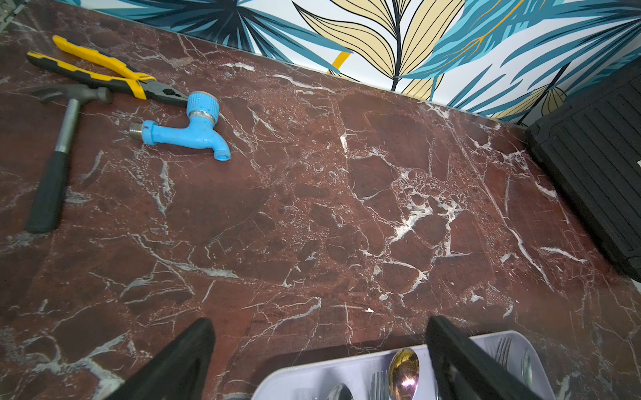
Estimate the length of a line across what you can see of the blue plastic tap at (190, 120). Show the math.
Real span: about 6.9 cm
Opposite edges: (185, 146), (197, 91)
Apparent span = sqrt((197 - 185)^2 + (146 - 91)^2) = 56 px
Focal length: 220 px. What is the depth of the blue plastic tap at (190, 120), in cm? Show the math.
Distance from the camera = focal length * real span / apparent span = 220 * 6.9 / 56 = 27.1 cm
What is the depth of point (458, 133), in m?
0.51
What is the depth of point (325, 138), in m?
0.38
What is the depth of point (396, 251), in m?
0.32
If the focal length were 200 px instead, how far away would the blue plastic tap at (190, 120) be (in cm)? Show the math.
Distance from the camera = focal length * real span / apparent span = 200 * 6.9 / 56 = 24.6 cm
